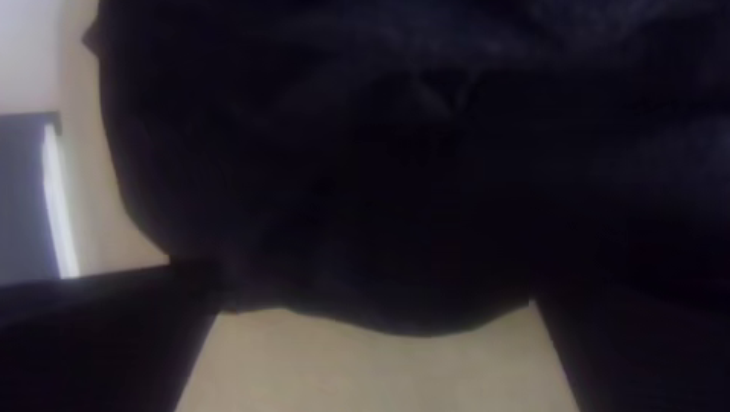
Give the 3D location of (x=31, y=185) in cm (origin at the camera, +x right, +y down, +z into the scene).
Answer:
(-96.1, -3.0, 128.9)

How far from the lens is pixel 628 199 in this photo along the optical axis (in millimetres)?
87

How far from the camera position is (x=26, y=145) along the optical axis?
52.33 inches

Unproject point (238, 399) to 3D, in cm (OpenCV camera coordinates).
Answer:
(-7.4, 11.5, 28.8)

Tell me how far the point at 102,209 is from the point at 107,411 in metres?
0.45

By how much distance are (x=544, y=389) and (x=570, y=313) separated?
1.69 inches

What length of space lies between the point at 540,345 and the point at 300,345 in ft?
0.39

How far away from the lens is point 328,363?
0.685 feet

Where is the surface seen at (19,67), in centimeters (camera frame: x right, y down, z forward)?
(-81.1, -29.3, 99.5)

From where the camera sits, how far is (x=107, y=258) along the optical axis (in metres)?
0.49

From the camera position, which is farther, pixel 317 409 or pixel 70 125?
pixel 70 125

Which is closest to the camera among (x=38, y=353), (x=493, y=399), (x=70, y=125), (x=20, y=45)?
(x=38, y=353)

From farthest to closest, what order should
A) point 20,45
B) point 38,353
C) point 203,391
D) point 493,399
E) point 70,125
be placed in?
point 20,45, point 70,125, point 203,391, point 493,399, point 38,353

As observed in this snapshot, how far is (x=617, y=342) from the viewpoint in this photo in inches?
3.25

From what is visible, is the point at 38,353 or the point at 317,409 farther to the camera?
the point at 317,409

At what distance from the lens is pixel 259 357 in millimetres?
255

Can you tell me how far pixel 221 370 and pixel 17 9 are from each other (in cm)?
83.6

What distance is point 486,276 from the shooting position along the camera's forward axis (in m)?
0.11

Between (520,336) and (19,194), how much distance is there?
5.057 ft

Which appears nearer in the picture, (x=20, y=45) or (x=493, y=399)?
(x=493, y=399)

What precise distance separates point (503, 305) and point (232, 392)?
0.22 metres

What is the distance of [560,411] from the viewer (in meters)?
0.13

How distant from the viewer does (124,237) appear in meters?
0.41
